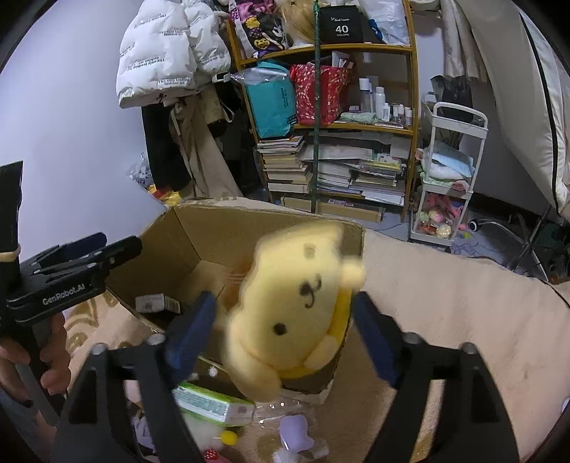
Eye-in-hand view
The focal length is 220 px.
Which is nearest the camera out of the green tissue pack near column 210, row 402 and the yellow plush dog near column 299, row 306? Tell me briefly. The yellow plush dog is nearer the lens.
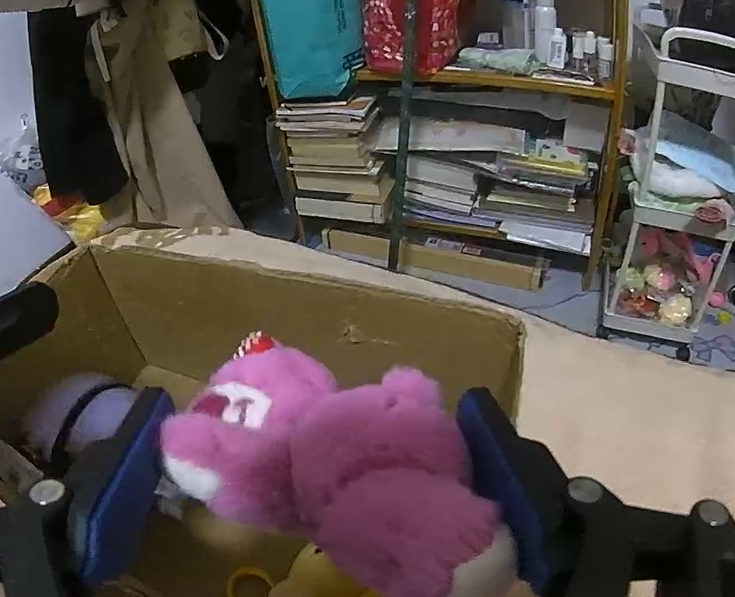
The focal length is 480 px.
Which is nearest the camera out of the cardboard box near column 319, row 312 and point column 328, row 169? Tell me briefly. The cardboard box near column 319, row 312 is nearer the lens.
